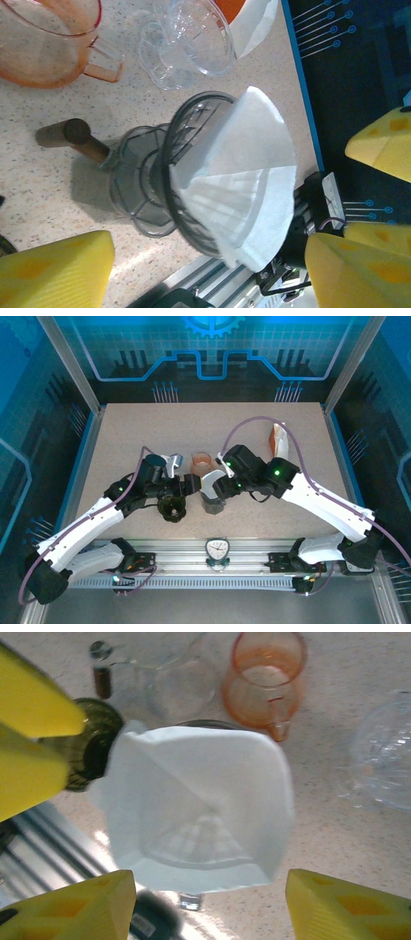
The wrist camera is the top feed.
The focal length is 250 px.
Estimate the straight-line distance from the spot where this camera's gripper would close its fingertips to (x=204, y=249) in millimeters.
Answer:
48

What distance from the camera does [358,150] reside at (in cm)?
16.1

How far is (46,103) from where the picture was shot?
0.246 metres

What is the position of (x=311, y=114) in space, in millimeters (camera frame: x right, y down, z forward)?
(298, -112, 702)

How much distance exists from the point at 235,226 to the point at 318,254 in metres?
0.090

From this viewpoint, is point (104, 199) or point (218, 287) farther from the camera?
point (218, 287)

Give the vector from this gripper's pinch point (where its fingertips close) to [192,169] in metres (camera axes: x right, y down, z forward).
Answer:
(-0.007, -0.027, 0.024)

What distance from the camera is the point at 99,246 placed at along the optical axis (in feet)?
0.269

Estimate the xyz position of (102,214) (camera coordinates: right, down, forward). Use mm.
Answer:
(-112, 66, 270)

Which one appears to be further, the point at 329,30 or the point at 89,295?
the point at 329,30

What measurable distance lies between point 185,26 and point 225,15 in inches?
6.28

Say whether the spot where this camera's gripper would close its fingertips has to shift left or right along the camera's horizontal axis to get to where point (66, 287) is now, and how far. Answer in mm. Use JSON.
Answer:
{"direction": "left", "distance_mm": 38}

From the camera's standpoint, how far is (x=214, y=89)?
1.412 feet

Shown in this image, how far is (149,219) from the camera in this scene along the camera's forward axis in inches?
7.72

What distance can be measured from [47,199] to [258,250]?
0.202 m

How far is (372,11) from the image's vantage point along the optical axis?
1.890 feet

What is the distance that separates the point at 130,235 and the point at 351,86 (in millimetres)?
636

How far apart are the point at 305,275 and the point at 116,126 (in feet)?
1.562

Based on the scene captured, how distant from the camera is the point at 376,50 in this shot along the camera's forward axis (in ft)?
1.919

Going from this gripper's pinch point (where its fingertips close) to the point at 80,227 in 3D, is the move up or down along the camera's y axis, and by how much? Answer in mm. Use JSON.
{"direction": "down", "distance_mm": 41}

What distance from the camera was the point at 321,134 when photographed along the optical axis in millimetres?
709

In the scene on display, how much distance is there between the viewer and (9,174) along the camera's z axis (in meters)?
0.219

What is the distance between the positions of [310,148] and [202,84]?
386 mm

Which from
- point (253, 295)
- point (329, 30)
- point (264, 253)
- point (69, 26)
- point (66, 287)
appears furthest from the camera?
point (329, 30)

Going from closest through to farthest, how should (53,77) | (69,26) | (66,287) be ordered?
(66,287), (53,77), (69,26)

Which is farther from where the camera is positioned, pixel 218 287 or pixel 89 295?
pixel 218 287

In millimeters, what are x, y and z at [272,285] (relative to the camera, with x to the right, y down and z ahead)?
(121, 237, 446)
